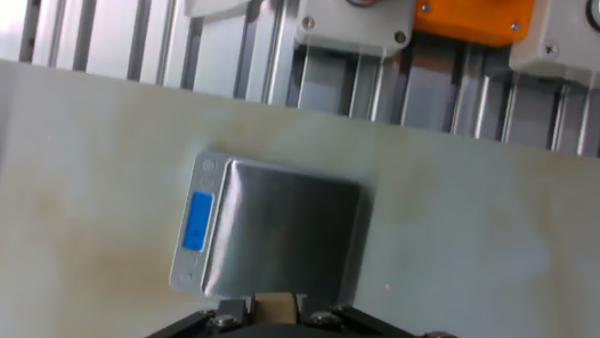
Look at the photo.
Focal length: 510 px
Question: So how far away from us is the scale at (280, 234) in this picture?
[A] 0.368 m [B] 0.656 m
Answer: [A]

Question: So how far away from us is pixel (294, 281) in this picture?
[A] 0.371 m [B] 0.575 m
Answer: [A]

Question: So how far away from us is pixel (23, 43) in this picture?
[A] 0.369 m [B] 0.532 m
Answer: [A]

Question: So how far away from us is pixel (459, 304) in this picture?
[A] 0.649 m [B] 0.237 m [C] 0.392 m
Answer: [C]

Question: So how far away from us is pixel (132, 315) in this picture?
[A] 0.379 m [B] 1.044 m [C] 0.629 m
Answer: [A]

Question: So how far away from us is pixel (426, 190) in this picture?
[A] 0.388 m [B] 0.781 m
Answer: [A]

